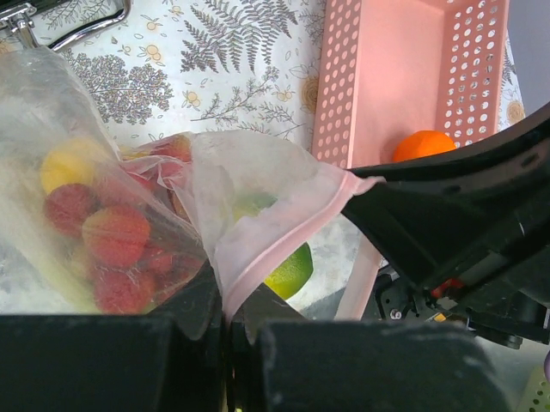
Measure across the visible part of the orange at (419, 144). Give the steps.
True span: about 6.4 cm
Opposite edges: (395, 149), (450, 138)
Span in the image = sqrt((450 - 395)^2 + (149 - 138)^2) = 56 px
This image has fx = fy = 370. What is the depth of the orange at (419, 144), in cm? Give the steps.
Distance = focal length * true span / span in the image = 370 * 6.4 / 56 = 42.3 cm
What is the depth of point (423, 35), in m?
0.495
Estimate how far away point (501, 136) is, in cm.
18.0
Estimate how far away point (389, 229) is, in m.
0.209
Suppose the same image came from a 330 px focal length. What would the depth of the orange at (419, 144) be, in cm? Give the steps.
Distance = focal length * true span / span in the image = 330 * 6.4 / 56 = 37.7 cm
